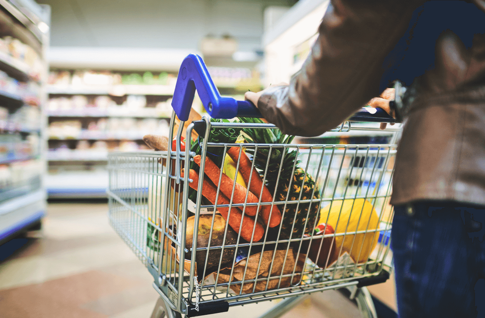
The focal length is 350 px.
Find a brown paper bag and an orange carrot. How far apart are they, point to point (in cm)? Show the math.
Brown paper bag: pixel (263, 271), depth: about 72.9 cm
Orange carrot: pixel (224, 211), depth: about 70.7 cm
Difference in the image plane: about 15.2 cm
Depth difference = 72.9 - 70.7 = 2.2 cm
Distance = sqrt(difference in the image plane^2 + depth difference^2) = sqrt(15.2^2 + 2.2^2) = 15.4 cm
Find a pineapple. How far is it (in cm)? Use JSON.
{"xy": [286, 180], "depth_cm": 77.3}
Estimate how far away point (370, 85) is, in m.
0.472
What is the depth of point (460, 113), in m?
0.430
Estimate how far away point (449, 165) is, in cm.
43.6
